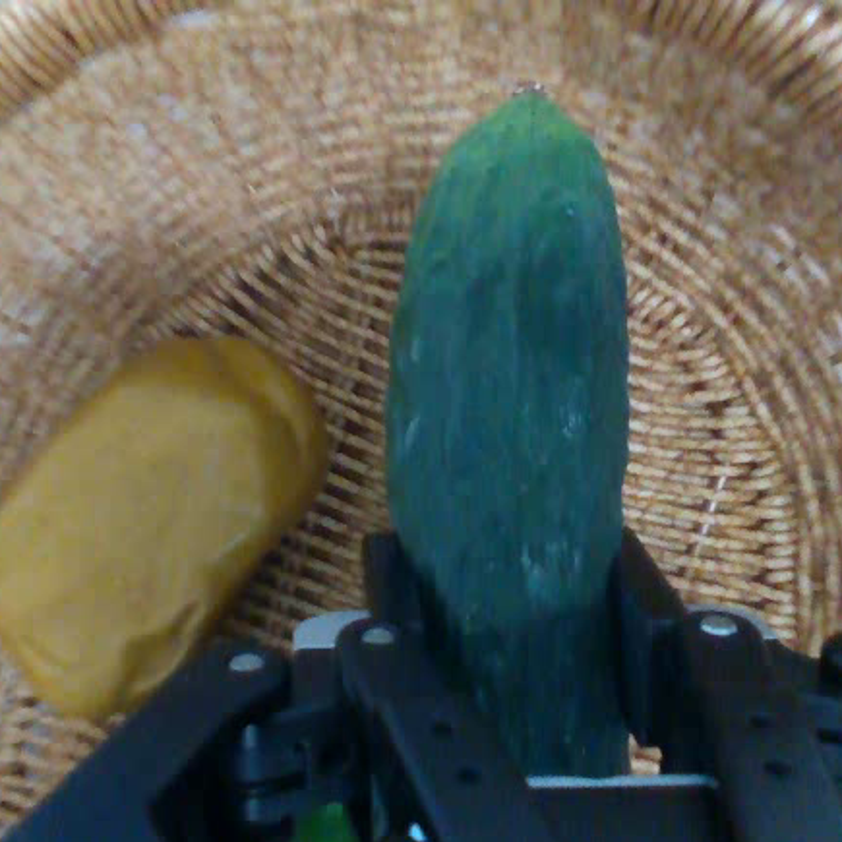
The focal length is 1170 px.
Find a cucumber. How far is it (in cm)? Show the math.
Position in the image: (515, 330)
Opposite edges: (388, 432), (628, 432)
Size in the image = 628 - 388 = 240 px
True size ≈ 3.5 cm
Depth = focal length · true size / size in the image = 1170 · 3.5 / 240 = 17.1 cm
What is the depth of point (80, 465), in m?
0.24
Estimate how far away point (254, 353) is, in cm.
24.7
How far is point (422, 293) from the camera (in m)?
0.17
